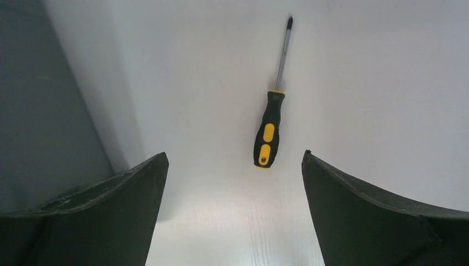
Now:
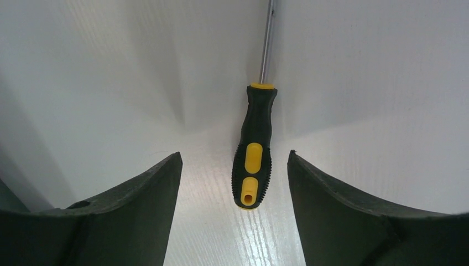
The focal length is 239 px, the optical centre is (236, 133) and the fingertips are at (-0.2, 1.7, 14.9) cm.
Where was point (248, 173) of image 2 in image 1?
[265, 141]
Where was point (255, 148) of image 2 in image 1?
[270, 127]
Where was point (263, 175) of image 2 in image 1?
[274, 145]
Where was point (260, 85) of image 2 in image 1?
[275, 90]
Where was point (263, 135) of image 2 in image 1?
[275, 120]
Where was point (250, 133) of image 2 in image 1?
[268, 118]
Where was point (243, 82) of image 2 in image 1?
[264, 90]
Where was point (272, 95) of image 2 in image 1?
[282, 97]
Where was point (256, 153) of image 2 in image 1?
[271, 129]
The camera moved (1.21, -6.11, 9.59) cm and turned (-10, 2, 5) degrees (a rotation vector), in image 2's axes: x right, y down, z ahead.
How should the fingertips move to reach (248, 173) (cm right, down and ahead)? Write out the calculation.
Same point in image 1: (265, 141)
Lens distortion: small
Corrected for the turn = (265, 141) rotated by (10, -2, -5) degrees = (256, 97)
Disparity in y = 97 - 173 = -76 px
Pixels from centre = 97 - 133 = -36 px
Depth = (focal length * move down - pixels from centre * move ahead) / disparity = (239 * (-6.11) - (-36) * 9.59) / (-76) = (-1460.29 - (-345.24)) / (-76) = -1115.05 / (-76) = 14.7 cm
Right of the camera = (x - centre x) * depth / focal length = (248 - 236) * 14.7 / 239 = 0.7 cm
Down from the camera = (y - centre y) * depth / focal length = (173 - 133) * 14.7 / 239 = 2.5 cm
From the fingertips = (right, down, depth) - fingertips = (0.7, 2.5, 14.7) - (-0.2, 1.7, 14.9) = (0.9, 0.8, -0.2) cm
Would closing now pinch that exact spot? yes
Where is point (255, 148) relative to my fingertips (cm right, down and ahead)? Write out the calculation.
Same point in image 1: (270, 127)
Lens distortion: small
Corrected for the turn = (270, 127) rotated by (10, -2, -5) degrees = (260, 82)
Disparity in y = 82 - 148 = -66 px
Pixels from centre = 82 - 133 = -51 px
Depth = (focal length * move down - pixels from centre * move ahead) / disparity = (239 * (-6.11) - (-51) * 9.59) / (-66) = (-1460.29 - (-489.09)) / (-66) = -971.2 / (-66) = 14.7 cm
Right of the camera = (x - centre x) * depth / focal length = (255 - 236) * 14.7 / 239 = 1.2 cm
Down from the camera = (y - centre y) * depth / focal length = (148 - 133) * 14.7 / 239 = 0.9 cm
From the fingertips = (right, down, depth) - fingertips = (1.2, 0.9, 14.7) - (-0.2, 1.7, 14.9) = (1.4, -0.8, -0.2) cm
Would closing now pinch that exact spot? yes
